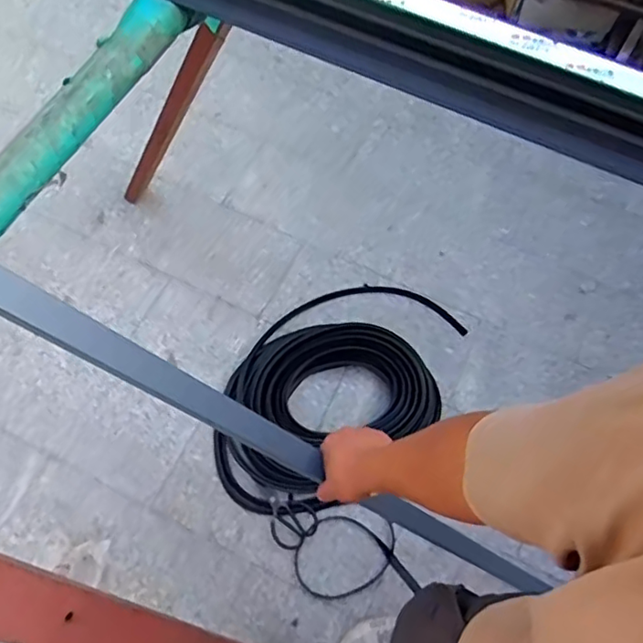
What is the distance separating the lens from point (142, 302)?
5.876 feet

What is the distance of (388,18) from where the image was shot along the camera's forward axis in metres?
0.602

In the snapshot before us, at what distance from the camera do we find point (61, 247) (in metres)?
1.817

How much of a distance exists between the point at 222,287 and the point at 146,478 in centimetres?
59.0

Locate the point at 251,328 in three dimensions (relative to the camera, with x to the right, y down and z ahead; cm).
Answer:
(-20.4, 2.0, 172.3)

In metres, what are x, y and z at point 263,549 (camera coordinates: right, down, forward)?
(-0.144, 0.566, 1.465)

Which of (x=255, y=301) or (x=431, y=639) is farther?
(x=255, y=301)

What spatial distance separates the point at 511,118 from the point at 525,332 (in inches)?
49.98

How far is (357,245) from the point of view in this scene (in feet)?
6.241

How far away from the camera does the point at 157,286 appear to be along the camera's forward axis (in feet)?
5.906

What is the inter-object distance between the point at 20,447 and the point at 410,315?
45.06 inches

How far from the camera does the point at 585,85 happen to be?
0.575m

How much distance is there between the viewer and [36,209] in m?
1.849

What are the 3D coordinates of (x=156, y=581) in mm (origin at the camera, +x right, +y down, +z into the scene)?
(-394, 621, 1411)

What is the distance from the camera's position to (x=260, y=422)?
72.4cm

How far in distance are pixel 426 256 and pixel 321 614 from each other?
3.567 feet

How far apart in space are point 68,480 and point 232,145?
118.1 cm

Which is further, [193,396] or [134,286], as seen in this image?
[134,286]

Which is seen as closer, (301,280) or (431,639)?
(431,639)

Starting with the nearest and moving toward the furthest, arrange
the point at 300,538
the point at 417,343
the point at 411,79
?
the point at 411,79
the point at 300,538
the point at 417,343

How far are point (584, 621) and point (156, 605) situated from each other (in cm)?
134.7

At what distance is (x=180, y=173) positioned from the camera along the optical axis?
195.1 cm

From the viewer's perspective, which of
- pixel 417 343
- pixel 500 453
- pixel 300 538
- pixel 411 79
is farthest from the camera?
pixel 417 343
